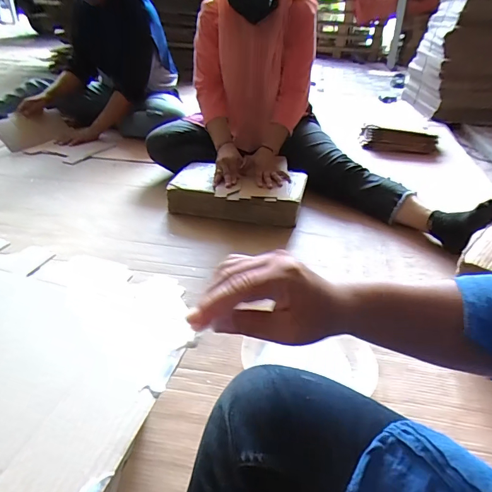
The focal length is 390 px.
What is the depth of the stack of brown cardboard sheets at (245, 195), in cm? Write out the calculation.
Edge pixels: (166, 187), (301, 201)
Physical span ≈ 39.6 cm
Span in the image = √((301 − 166)² + (201 − 187)²) = 136 px
Depth = focal length × physical span / span in the image = 390 × 39.6 / 136 = 113.6 cm
